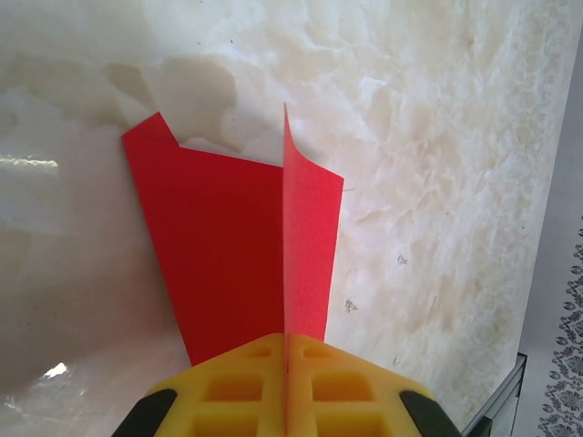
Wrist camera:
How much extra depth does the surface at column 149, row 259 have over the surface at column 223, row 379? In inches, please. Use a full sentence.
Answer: Measured from the camera, the surface at column 149, row 259 sits behind the surface at column 223, row 379 by 1.3 inches.
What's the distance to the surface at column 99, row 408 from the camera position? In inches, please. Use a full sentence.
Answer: By my estimate, the surface at column 99, row 408 is 3.9 inches from the camera.
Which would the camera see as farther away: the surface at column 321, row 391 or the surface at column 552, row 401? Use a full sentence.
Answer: Of the pair the surface at column 321, row 391 and the surface at column 552, row 401, the one farther out is the surface at column 552, row 401.
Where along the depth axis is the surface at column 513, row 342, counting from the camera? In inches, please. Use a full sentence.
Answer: The depth at the surface at column 513, row 342 is 20.0 inches.
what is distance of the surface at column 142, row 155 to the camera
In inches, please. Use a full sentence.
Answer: The depth of the surface at column 142, row 155 is 3.8 inches.
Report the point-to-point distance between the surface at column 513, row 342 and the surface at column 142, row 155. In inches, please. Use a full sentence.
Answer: The 3D distance between the surface at column 513, row 342 and the surface at column 142, row 155 comes to 22.9 inches.
